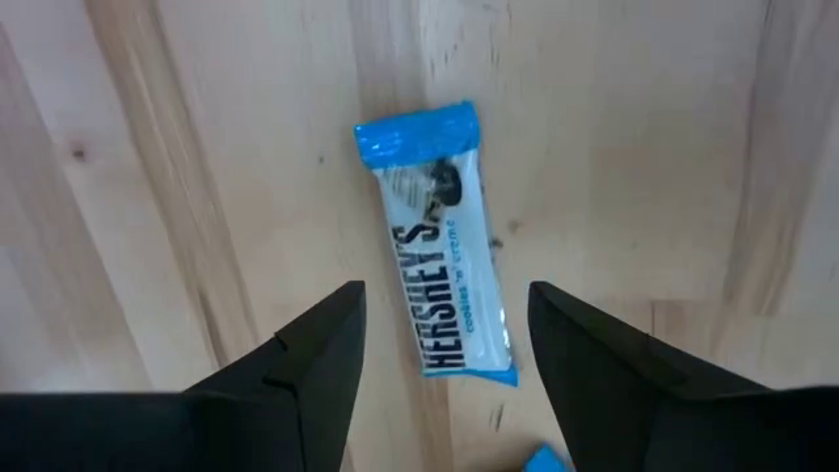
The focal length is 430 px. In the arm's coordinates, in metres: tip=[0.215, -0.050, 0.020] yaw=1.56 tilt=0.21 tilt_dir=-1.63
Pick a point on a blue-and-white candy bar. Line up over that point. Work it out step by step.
Blue-and-white candy bar: pixel (439, 295)
Spot straight below the gripper: (466, 273)
Error right in the image ≈ -0.008 m
Error up in the image ≈ -0.008 m
Image right, in the arm's axes = (cos(yaw), sin(yaw)) = (cos(1.56), sin(1.56)) = (0.011, 1.000)
Image up, in the arm's axes = (-sin(yaw), cos(yaw)) = (-1.000, 0.011)
Move = error right × image right + error up × image up = -0.008 × (0.011, 1.000) + (-0.008) × (-1.000, 0.011) = (0.008, -0.008) m
Goal = tip + move = (0.215, -0.050) + (0.008, -0.008) = (0.223, -0.058) m
Length of the move = √(0.008² + (-0.008)²) = 0.011 m
Lined up before moving (within 0.02 m)? 0.011 < 0.02, so yes
